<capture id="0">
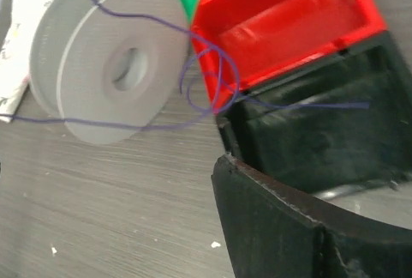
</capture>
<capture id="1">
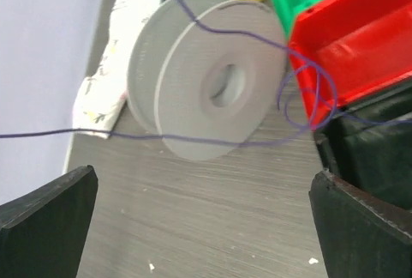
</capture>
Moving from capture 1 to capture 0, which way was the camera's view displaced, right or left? Right.
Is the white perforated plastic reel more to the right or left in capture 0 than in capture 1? Left.
